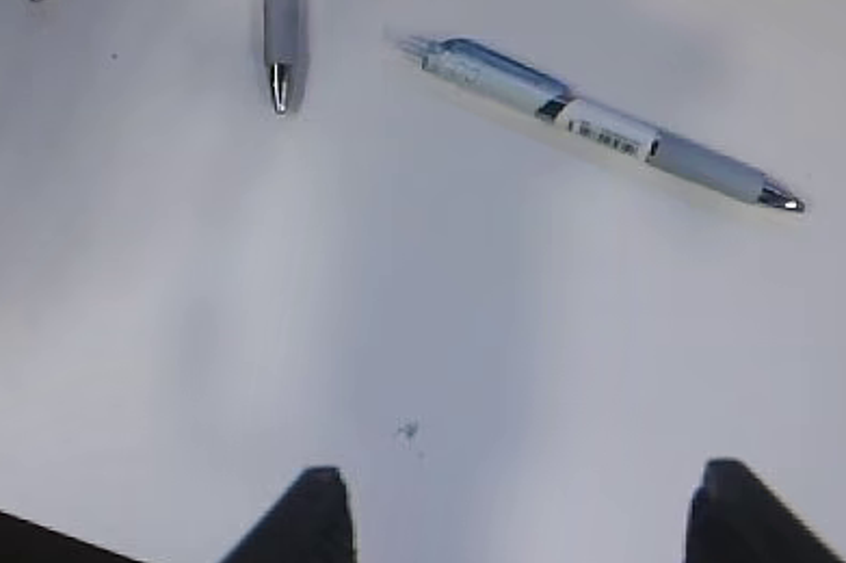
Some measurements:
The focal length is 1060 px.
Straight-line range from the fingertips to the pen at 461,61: 25.7 cm.
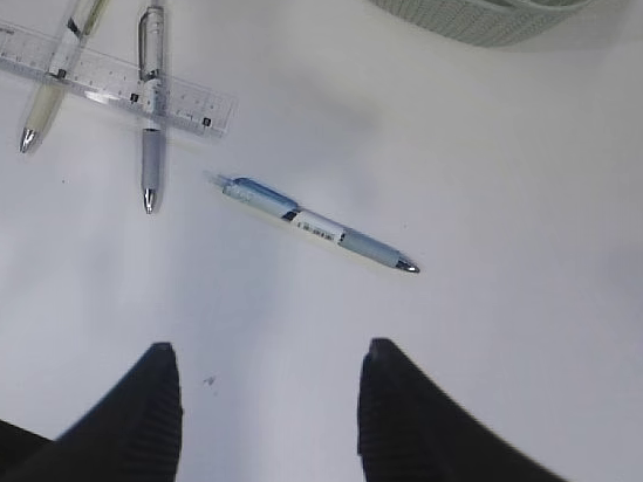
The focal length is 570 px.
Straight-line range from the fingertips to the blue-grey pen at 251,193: 25.9 cm.
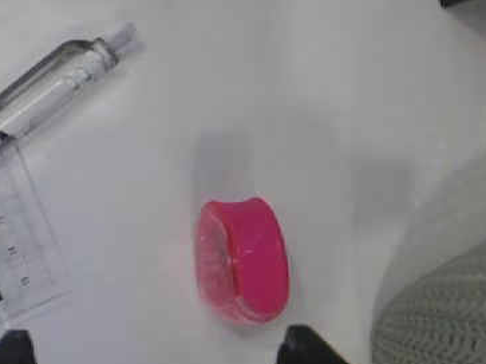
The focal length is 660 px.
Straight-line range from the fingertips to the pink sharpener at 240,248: 8.0 cm.
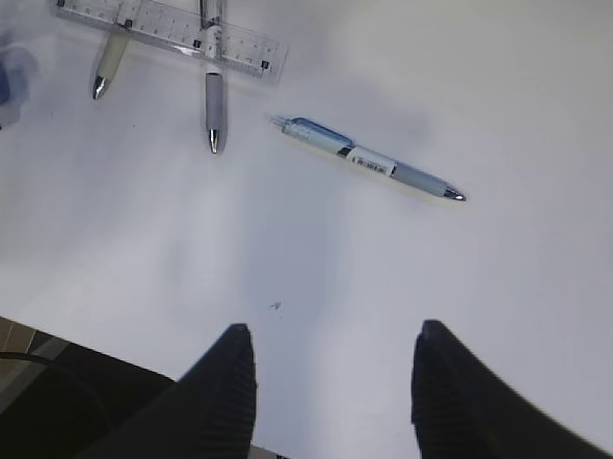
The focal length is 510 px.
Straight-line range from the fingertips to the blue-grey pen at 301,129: 25.7 cm.
